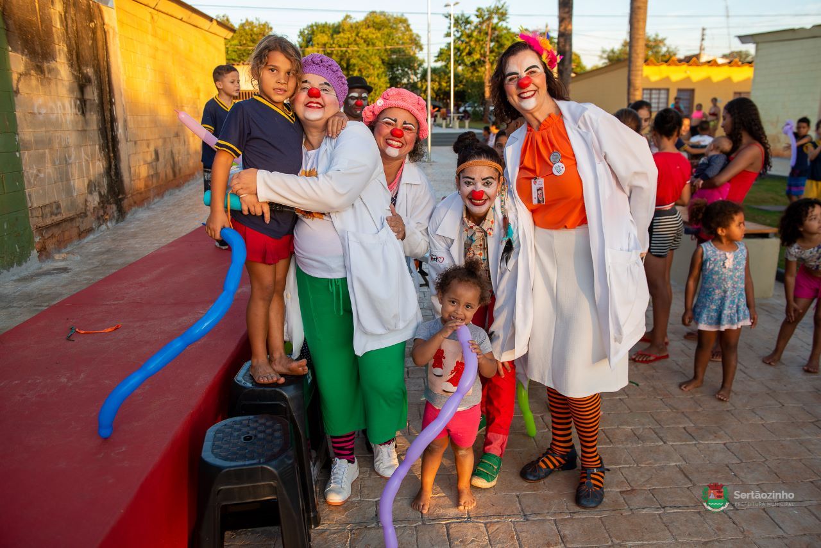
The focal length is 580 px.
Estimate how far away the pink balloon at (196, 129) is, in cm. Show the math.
Endpoints: (176, 110), (215, 144)
Real size: about 27.9 cm
Size in the image = sqrt((215 - 176)^2 + (144 - 110)^2) = 52 px
Depth = focal length * real size / size in the image = 580 * 27.9 / 52 = 311.2 cm
